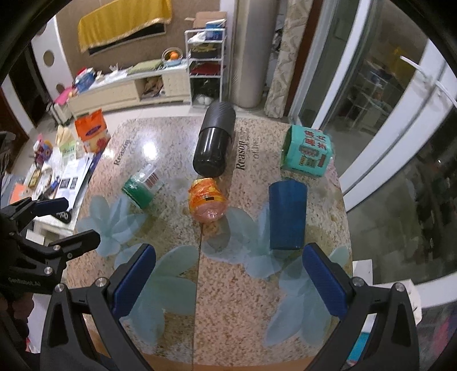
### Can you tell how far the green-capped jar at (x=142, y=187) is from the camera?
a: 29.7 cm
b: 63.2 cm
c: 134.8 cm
a

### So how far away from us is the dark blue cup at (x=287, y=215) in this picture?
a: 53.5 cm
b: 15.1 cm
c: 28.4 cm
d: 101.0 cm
c

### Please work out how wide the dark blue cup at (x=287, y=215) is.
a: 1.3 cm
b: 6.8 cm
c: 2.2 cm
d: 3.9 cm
b

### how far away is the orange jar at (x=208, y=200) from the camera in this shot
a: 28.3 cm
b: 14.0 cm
a

